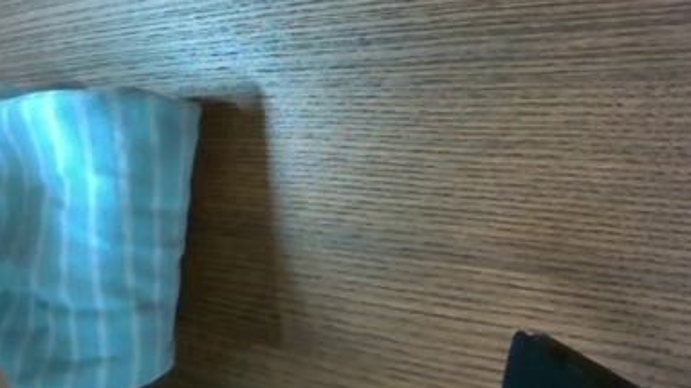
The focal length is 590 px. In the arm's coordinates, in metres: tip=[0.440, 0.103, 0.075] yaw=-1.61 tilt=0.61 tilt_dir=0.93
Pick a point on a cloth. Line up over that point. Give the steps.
Cloth: pixel (31, 183)
Going straight down, the gripper lands at: (408, 241)
Offset right in the image ≈ -0.113 m
Offset up in the image ≈ 0.013 m
Image right, in the arm's axes = (cos(yaw), sin(yaw)) = (cos(-1.61), sin(-1.61)) = (-0.039, -0.999)
Image up, in the arm's axes = (-sin(yaw), cos(yaw)) = (0.999, -0.039)
Move = offset right * image right + offset up * image up = -0.113 * (-0.039, -0.999) + 0.013 * (0.999, -0.039) = (0.017, 0.112) m
New position = tip + move = (0.440, 0.103) + (0.017, 0.112) = (0.457, 0.215) m
Length of the move = sqrt(0.017^2 + 0.112^2) = 0.113 m
Already lined up (within 0.02 m)? 0.113 >= 0.02, so no
